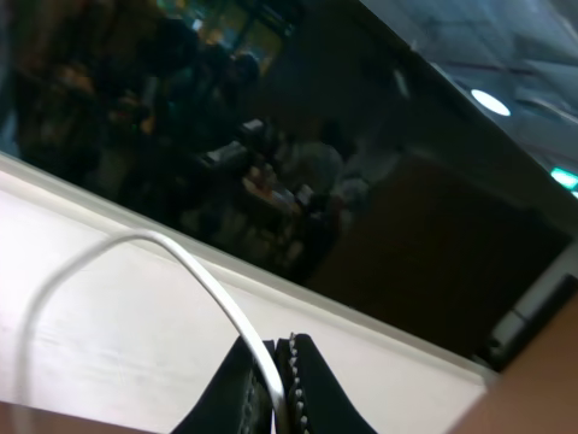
**What's the depth of the spot at 361,350 in this frame?**
Its depth is about 779 mm.

**Which is at less depth: the spot at 463,62 or the spot at 559,323?**
The spot at 559,323 is closer.

**I want to know how far the spot at 500,164 is from the camera.**
Roughly 816 mm from the viewpoint.

**How far away does the spot at 369,282 sit from the point where this was shot?**
Close to 818 mm.

**Of the spot at 360,244 and the spot at 511,98, which is a longer way from the camera?**
the spot at 511,98

